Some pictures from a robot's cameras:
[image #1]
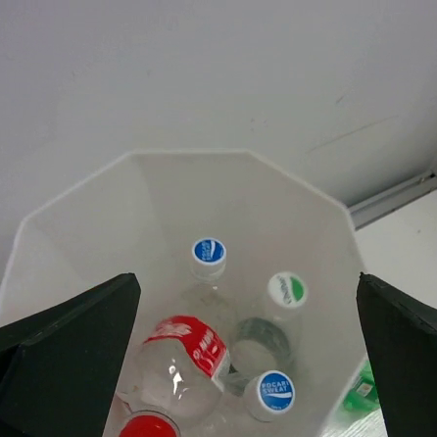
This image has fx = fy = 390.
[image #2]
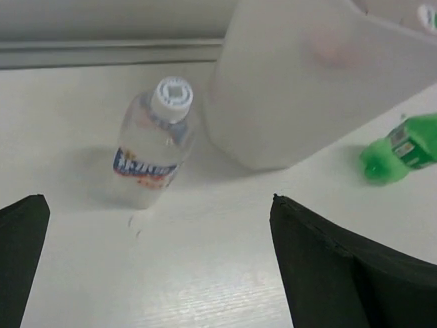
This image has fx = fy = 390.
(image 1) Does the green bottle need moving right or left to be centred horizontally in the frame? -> left
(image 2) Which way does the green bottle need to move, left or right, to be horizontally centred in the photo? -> left
